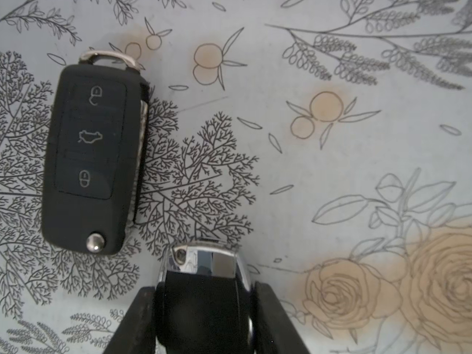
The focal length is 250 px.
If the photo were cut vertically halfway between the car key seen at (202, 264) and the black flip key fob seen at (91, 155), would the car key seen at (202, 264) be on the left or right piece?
right
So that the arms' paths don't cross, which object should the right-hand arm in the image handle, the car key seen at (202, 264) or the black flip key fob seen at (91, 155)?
the car key
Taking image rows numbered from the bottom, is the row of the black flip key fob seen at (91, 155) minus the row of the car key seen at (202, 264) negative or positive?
positive
